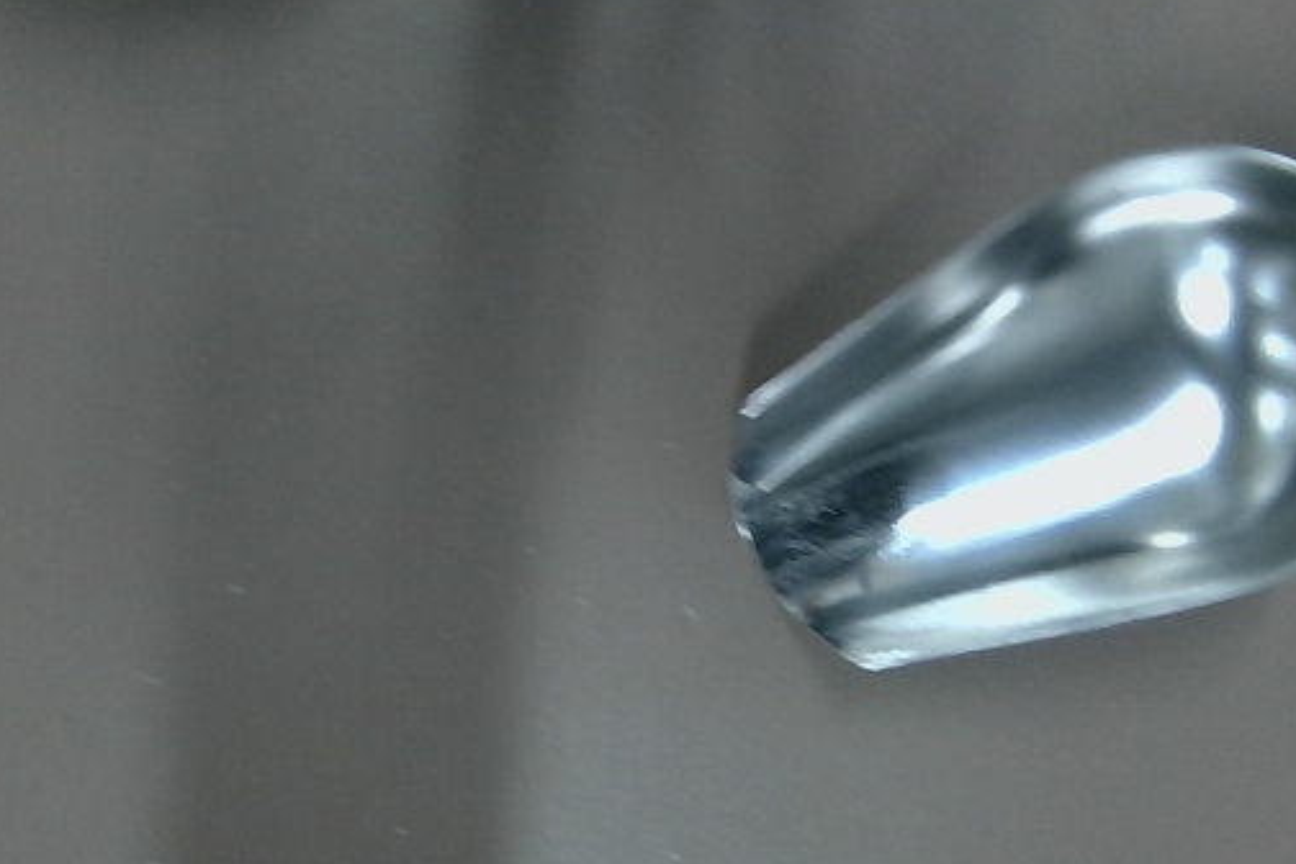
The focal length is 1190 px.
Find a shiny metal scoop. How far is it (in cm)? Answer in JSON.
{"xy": [1143, 405], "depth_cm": 26.4}
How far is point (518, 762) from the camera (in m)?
0.301
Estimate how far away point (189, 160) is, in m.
0.289
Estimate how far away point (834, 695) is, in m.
0.297
